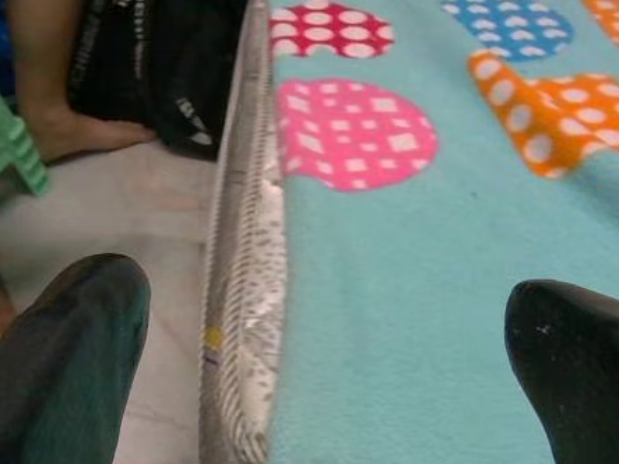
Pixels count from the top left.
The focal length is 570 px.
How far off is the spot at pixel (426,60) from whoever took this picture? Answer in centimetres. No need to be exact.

about 47 centimetres

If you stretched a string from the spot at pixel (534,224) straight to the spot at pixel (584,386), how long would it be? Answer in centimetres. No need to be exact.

about 27 centimetres

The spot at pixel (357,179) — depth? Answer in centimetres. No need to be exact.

about 36 centimetres

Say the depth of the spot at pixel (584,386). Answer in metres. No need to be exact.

about 0.08 metres

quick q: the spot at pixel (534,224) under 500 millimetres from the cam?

yes

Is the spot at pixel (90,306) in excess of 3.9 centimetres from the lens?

yes

